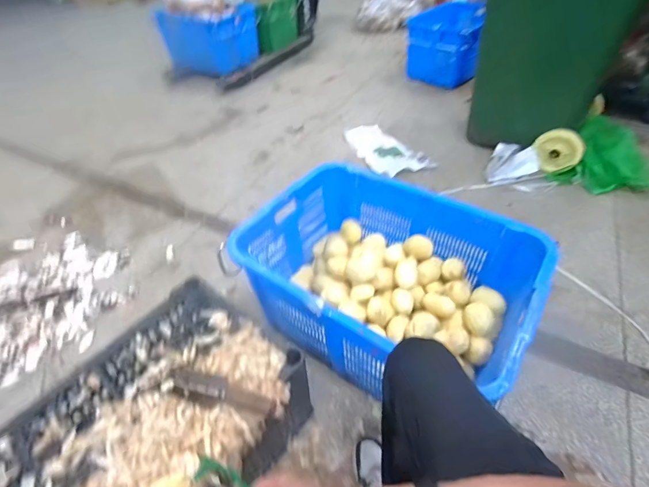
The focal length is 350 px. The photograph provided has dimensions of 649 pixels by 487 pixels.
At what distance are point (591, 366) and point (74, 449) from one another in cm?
115.7

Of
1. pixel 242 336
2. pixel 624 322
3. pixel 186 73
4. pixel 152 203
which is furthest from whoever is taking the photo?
pixel 186 73

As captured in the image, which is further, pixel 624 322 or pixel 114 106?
pixel 114 106

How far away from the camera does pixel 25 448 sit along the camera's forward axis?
63.3 centimetres

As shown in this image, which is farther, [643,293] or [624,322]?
[643,293]

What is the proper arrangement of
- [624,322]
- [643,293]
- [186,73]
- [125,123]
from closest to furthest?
[624,322] → [643,293] → [125,123] → [186,73]

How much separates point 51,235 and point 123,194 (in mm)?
331

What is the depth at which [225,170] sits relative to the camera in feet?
5.658

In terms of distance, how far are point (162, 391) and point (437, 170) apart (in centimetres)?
140.1

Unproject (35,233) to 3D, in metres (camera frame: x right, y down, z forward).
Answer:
(-1.184, -0.041, 1.416)

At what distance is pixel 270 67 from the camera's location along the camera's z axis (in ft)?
8.185

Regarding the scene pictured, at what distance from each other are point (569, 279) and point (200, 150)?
169.0 centimetres

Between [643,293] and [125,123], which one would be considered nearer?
[643,293]

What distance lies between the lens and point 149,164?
176.3 cm

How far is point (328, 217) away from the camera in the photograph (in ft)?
3.778

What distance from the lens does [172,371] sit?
0.696 meters

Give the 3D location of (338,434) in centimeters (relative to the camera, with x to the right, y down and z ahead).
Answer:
(3.4, 46.5, 83.8)

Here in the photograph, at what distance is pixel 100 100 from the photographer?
7.403ft

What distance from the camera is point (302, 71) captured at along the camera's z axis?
7.895 feet

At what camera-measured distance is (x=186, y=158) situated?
176.3 centimetres

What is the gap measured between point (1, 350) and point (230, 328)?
82.8 cm

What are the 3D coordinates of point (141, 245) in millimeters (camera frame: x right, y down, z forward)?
(-728, 8, 1372)

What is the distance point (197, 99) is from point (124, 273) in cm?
141.7
